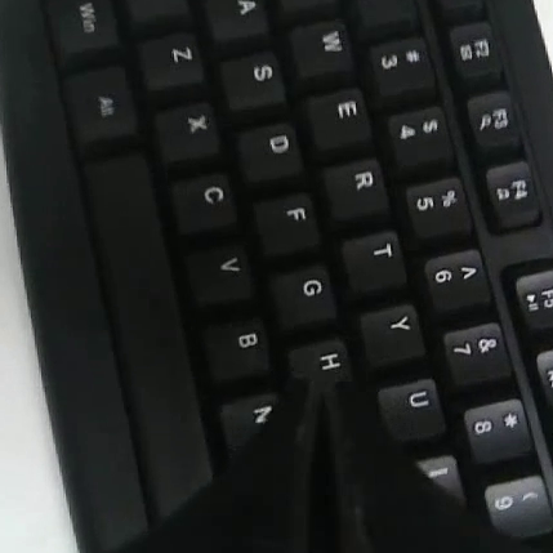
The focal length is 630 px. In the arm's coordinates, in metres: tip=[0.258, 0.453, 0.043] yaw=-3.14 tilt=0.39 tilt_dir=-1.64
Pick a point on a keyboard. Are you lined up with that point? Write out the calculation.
Keyboard: at (267, 192)
Spot straight below the gripper: (312, 427)
Offset right in the image: about -0.013 m
Offset up in the image: about 0.058 m
Image right, in the arm's axes = (cos(yaw), sin(yaw)) = (cos(-3.14), sin(-3.14)) = (-1.000, -0.002)
Image up, in the arm's axes = (-sin(yaw), cos(yaw)) = (0.002, -1.000)
Move = offset right * image right + offset up * image up = -0.013 * (-1.000, -0.002) + 0.058 * (0.002, -1.000) = (0.013, -0.058) m
Goal = tip + move = (0.258, 0.453) + (0.013, -0.058) = (0.271, 0.395) m
Distance to move = sqrt(0.013^2 + (-0.058)^2) = 0.059 m
Lined up (within 0.02 m)? 0.059 >= 0.02, so no
